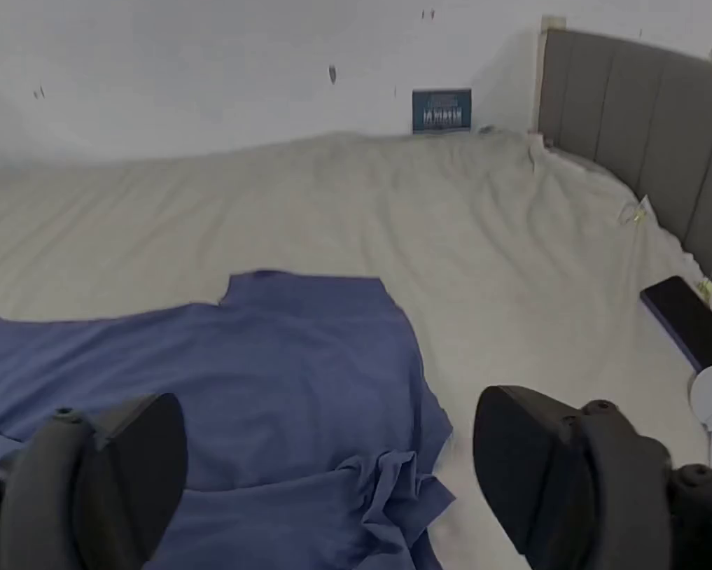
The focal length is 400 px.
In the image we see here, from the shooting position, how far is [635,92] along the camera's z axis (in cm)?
54.9

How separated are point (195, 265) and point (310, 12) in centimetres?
75.3

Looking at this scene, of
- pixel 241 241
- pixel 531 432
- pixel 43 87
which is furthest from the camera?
pixel 43 87

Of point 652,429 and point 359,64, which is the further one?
point 359,64

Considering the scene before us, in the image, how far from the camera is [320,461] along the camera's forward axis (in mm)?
343

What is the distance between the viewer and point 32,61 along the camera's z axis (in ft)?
2.774

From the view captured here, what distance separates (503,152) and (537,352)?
0.606 m

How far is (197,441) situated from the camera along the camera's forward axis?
1.159 ft

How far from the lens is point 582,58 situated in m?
0.699

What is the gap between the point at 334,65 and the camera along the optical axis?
0.963 m

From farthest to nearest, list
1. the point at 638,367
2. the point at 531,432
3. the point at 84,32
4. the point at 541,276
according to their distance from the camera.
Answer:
the point at 84,32, the point at 541,276, the point at 638,367, the point at 531,432

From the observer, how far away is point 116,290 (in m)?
0.529

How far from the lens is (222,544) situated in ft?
0.887

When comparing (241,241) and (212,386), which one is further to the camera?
(241,241)

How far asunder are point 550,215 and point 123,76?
1.171m

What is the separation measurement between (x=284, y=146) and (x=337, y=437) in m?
0.858

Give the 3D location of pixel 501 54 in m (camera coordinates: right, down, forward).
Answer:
(0.428, -0.635, 0.954)

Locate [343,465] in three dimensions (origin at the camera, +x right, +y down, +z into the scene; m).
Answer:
(-0.009, 0.158, 0.329)

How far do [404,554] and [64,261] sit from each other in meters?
0.687

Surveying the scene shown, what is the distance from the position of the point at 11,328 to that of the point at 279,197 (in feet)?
1.755

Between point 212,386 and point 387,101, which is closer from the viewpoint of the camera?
point 212,386

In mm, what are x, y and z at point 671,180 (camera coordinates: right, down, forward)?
(517, -143, 502)

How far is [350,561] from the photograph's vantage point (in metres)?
0.266
